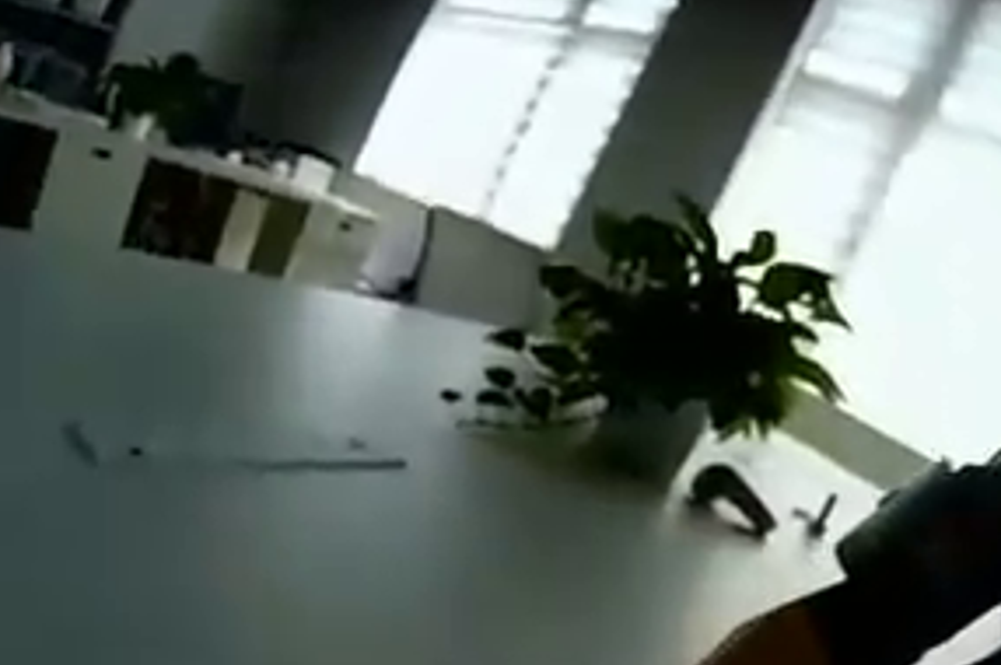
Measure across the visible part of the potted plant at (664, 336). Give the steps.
Actual size ≈ 36.4 cm
Endpoints: (544, 281), (792, 395)
Size in the image = √((792 − 544)² + (395 − 281)²) = 273 px
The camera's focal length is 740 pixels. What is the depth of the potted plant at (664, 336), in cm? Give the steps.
Depth = focal length × actual size ÷ size in the image = 740 × 36.4 ÷ 273 = 98.7 cm
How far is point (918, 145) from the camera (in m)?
2.385
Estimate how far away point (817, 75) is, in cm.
260.6
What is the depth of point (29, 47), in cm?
310.8
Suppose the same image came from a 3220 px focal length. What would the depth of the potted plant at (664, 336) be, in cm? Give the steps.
Depth = focal length × actual size ÷ size in the image = 3220 × 36.4 ÷ 273 = 429.3 cm
